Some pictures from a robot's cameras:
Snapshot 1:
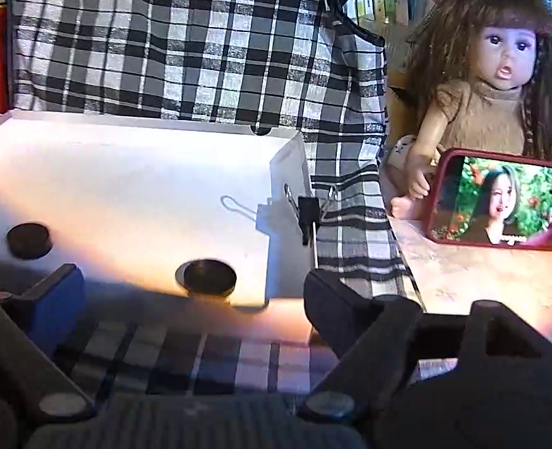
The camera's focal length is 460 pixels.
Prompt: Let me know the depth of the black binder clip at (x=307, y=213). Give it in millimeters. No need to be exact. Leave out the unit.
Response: 317

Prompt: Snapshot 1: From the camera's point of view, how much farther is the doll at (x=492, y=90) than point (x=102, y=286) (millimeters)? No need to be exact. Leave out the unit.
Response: 139

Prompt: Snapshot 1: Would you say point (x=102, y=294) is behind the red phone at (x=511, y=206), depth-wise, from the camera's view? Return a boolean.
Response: False

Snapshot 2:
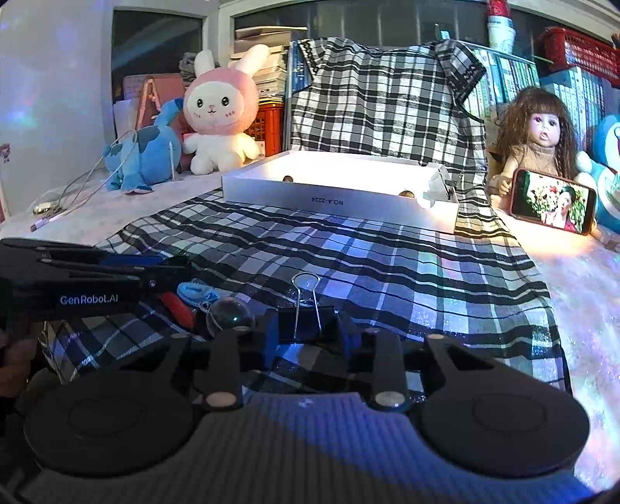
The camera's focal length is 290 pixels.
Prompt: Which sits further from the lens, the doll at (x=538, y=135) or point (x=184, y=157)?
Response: point (x=184, y=157)

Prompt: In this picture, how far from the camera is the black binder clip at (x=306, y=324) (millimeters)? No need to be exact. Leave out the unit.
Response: 139

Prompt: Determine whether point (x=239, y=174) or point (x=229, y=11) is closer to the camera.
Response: point (x=239, y=174)

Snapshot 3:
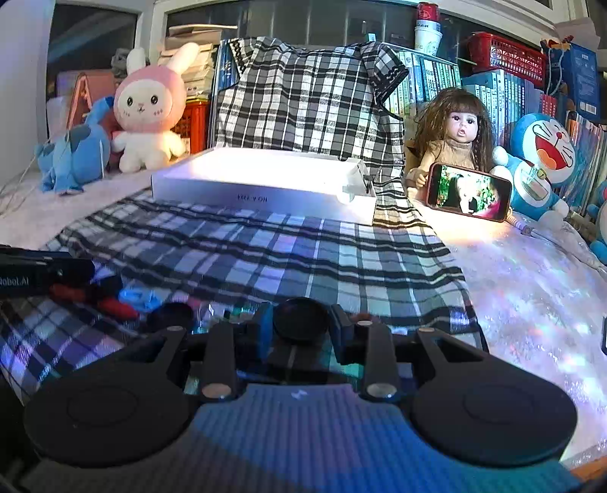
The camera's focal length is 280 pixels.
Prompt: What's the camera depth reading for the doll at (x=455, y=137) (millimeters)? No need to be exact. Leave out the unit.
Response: 442

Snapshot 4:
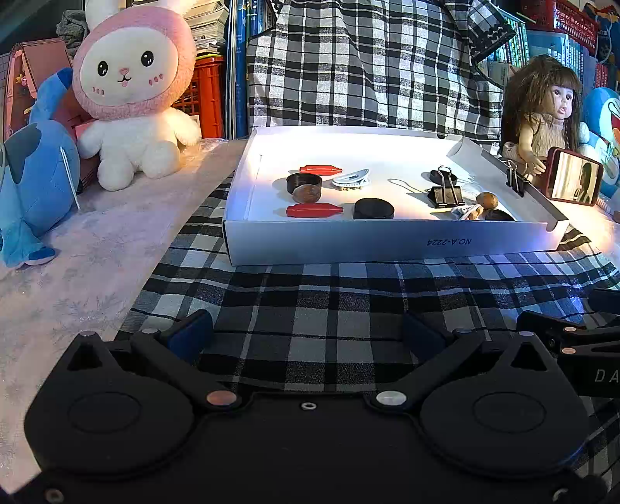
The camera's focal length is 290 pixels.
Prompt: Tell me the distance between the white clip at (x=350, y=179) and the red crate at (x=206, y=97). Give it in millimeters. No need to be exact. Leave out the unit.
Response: 267

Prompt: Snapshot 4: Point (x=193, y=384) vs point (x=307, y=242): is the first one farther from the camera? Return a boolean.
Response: False

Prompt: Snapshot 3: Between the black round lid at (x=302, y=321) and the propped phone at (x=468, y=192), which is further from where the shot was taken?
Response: propped phone

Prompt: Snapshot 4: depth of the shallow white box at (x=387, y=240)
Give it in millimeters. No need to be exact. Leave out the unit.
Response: 184

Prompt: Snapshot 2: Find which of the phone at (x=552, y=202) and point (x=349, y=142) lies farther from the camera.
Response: point (x=349, y=142)

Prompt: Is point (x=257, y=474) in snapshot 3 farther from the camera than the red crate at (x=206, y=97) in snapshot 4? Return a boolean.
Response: False

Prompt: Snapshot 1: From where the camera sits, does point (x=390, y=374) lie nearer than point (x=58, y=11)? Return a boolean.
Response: True

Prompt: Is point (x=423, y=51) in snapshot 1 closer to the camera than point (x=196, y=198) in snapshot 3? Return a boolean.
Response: False

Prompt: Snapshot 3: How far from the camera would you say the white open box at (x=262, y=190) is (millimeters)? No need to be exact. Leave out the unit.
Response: 334

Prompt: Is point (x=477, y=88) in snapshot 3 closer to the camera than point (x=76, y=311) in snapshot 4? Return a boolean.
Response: False

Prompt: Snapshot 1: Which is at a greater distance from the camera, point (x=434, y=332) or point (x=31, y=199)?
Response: point (x=31, y=199)

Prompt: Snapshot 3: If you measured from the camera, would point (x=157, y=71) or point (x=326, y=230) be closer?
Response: point (x=326, y=230)

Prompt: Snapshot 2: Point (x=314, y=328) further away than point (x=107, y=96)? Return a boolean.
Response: False

